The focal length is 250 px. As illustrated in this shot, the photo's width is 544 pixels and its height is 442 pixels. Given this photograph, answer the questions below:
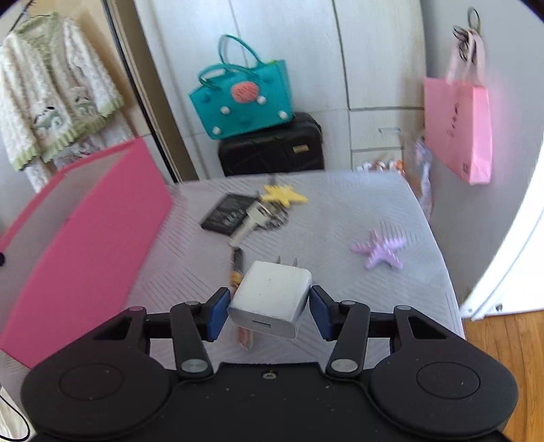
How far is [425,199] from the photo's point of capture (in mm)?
924

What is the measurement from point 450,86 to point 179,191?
2.574 feet

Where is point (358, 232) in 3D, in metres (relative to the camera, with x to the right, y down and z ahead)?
(0.089, -0.004, 0.241)

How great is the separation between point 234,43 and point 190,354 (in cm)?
98.0

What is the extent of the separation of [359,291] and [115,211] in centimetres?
24.9

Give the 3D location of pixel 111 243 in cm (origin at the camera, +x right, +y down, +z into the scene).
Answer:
(-16.1, 0.7, 22.3)

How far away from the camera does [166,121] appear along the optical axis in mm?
1111

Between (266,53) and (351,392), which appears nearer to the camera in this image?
(351,392)

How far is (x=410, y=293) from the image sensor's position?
18.3 cm

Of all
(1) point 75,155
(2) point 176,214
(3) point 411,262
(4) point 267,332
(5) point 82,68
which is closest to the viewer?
(4) point 267,332

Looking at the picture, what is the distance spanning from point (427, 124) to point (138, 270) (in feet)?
2.971

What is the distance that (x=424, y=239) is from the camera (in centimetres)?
21.9

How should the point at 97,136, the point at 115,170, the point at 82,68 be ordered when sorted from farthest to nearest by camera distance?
1. the point at 97,136
2. the point at 82,68
3. the point at 115,170

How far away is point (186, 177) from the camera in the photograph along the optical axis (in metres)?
1.314

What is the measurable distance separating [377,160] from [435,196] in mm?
305

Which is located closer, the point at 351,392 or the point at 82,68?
the point at 351,392

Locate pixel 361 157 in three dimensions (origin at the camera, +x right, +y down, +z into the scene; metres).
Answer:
(0.407, -0.348, 1.025)

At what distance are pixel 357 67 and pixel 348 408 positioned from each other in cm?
101.3

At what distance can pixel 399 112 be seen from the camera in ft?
2.783

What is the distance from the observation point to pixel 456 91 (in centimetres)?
48.7

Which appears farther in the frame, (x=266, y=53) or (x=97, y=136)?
(x=97, y=136)

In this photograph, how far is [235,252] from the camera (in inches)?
9.90

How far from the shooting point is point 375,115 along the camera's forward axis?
876mm
